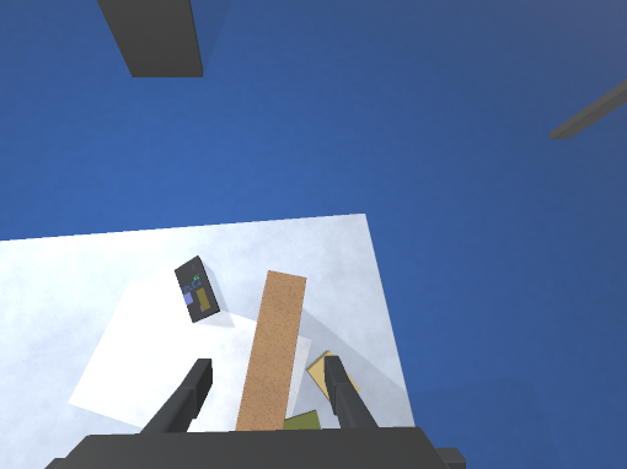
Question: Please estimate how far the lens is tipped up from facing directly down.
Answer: 23°

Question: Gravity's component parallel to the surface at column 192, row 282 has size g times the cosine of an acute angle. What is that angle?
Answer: 58°

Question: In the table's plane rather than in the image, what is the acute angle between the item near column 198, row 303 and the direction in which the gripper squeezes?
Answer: 67°

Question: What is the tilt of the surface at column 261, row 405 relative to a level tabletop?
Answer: 0°

